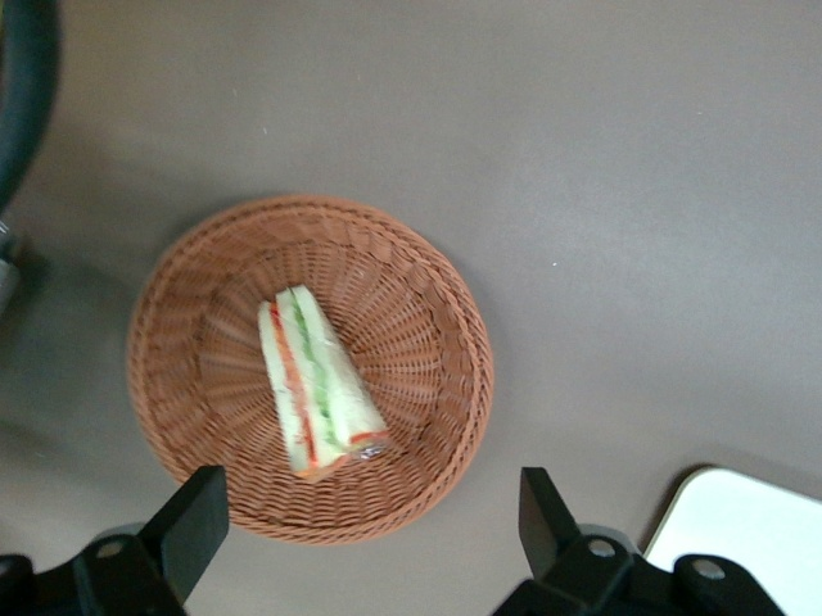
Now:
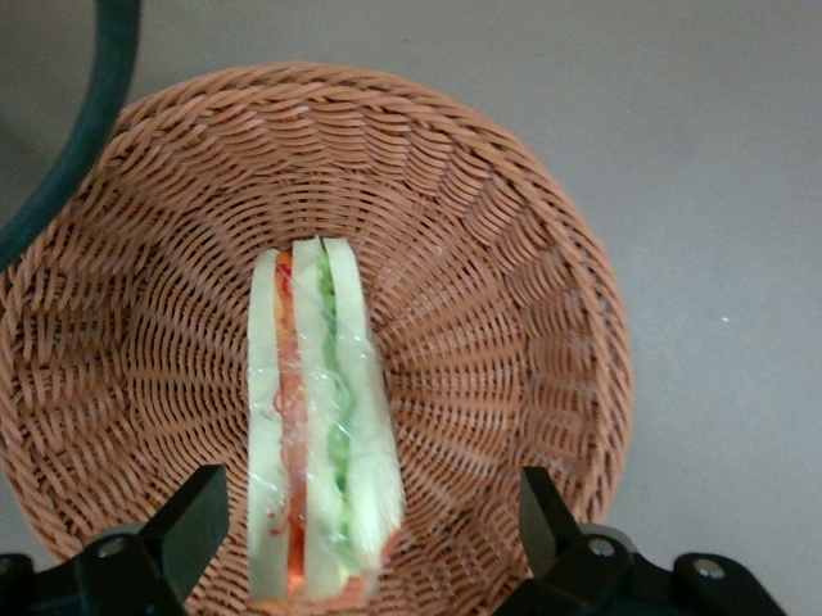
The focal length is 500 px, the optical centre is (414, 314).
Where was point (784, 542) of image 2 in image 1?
[636, 393]
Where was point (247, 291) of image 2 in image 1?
[257, 328]
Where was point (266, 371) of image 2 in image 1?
[277, 369]
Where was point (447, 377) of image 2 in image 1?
[387, 347]
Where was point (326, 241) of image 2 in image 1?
[293, 290]
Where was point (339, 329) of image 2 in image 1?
[311, 338]
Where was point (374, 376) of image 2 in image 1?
[335, 357]
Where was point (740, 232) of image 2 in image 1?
[545, 210]
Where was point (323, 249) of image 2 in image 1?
[292, 295]
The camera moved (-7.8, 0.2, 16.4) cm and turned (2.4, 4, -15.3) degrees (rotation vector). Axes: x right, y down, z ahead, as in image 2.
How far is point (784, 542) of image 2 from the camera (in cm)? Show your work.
In image 1: (636, 393)
Lens distortion: small
Without the rotation = (636, 393) rotated by (-2.4, -4, 15.3) degrees = (567, 463)
Parallax in x = 567 - 784 = -217 px
Pixels from centre = 567 - 414 = 153 px
Depth = (focal length · move right - pixels from centre · move ahead) / parallax = (500 · (-7.8) - 153 · 16.4) / (-217) = (-3900 - 2509.2) / (-217) = -6409.2 / (-217) = 29.5 cm
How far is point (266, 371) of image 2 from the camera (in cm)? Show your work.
In image 1: (277, 369)
Lens distortion: small
Without the rotation = (277, 369) rotated by (-2.4, -4, 15.3) degrees = (226, 348)
Parallax in x = 226 - 266 = -40 px
Pixels from centre = 226 - 414 = -188 px
Depth = (focal length · move right - pixels from centre · move ahead) / parallax = (500 · (-7.8) - (-188) · 16.4) / (-40) = (-3900 - (-3083.2)) / (-40) = -816.8 / (-40) = 20.4 cm
